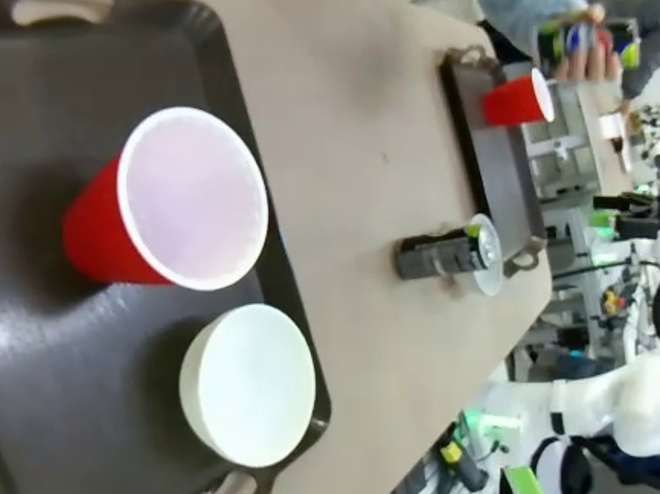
What's the z-distance of the surface at (x=145, y=430) from the camera? -> 34.7 cm
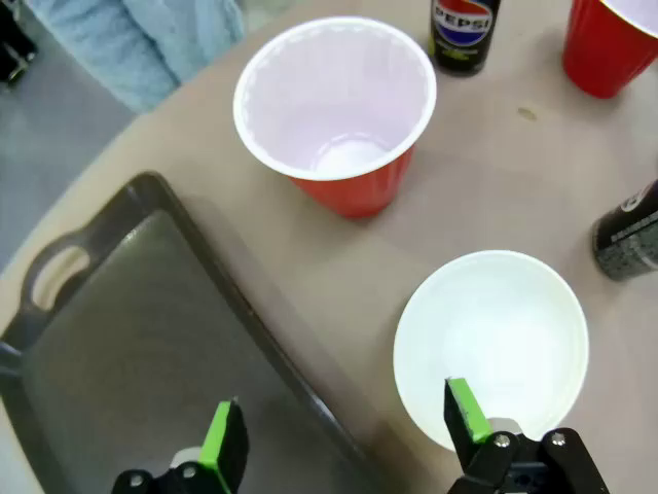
What's the z-distance of the surface at (x=63, y=328) from the camera? -> 27.2 cm
